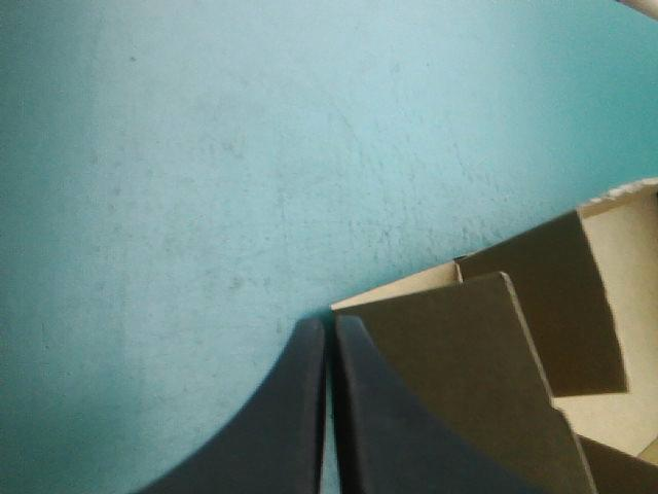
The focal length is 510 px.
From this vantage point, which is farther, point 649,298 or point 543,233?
point 649,298

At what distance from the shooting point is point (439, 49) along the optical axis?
0.449 meters

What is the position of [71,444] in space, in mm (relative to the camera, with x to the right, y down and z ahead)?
(-112, 99, 227)

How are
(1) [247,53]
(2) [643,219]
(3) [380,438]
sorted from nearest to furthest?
(3) [380,438] < (1) [247,53] < (2) [643,219]

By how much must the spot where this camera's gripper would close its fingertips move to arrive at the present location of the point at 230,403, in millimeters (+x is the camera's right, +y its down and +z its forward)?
(-51, 64, 147)

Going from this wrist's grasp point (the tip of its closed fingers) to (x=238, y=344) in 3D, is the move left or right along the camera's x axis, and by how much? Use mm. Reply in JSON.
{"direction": "left", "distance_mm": 49}

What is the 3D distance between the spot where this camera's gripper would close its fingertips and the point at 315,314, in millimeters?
189

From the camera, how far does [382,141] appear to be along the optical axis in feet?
1.252

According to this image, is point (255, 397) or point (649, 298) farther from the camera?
point (649, 298)

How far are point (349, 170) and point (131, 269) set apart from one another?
6.35 inches

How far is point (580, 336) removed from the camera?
10.59 inches

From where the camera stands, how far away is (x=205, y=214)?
29.5 cm

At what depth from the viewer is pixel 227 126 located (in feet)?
1.057

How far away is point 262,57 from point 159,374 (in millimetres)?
218

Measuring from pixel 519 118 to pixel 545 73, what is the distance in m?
0.082

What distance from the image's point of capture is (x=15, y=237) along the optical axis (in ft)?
0.802

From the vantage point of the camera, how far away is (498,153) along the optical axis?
0.438 m

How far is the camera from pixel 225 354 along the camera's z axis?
0.898 feet

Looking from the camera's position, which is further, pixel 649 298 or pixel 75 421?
pixel 649 298

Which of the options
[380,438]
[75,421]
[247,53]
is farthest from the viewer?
[247,53]

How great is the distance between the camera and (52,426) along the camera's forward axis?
22.7 centimetres

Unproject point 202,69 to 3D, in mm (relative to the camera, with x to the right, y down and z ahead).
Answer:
(-79, -98, 327)

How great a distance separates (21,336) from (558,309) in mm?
268

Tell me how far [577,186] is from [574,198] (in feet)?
0.051

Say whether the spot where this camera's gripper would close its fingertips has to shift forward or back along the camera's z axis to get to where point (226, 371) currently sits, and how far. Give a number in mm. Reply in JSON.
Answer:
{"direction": "forward", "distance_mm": 151}

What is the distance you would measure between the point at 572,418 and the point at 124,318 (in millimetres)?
313

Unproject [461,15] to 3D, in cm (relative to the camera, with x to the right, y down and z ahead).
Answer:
(12.7, -19.3, 47.9)
